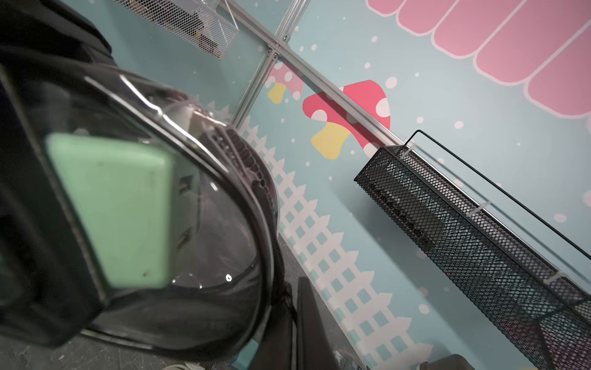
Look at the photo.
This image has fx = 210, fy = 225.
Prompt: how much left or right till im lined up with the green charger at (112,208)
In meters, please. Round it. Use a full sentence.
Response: The left/right displacement of the green charger at (112,208) relative to the tool tip is 0.05 meters left.

